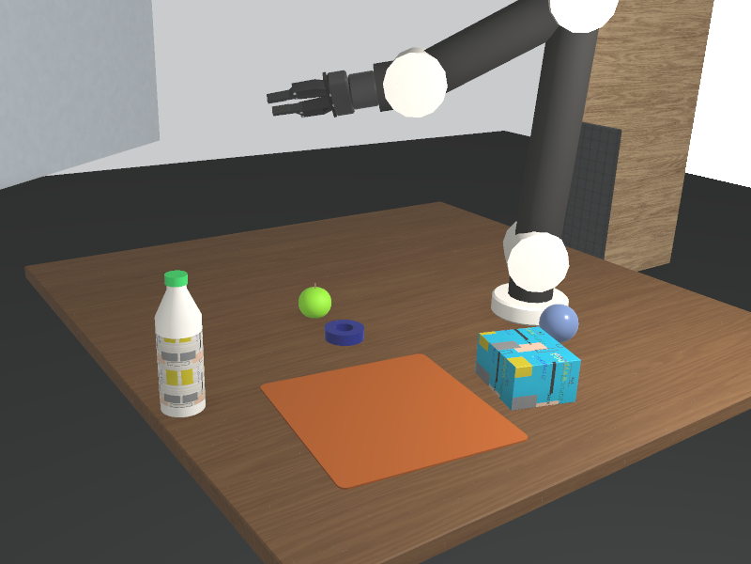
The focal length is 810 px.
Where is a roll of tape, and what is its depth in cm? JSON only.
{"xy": [344, 333], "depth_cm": 136.0}
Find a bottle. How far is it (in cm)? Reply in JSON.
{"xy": [179, 350], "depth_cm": 108.5}
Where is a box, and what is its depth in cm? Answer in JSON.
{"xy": [527, 368], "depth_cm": 115.1}
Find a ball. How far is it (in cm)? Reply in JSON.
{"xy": [559, 321], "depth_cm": 136.3}
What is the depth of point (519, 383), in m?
1.157
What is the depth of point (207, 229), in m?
4.141
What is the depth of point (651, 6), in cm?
324.5
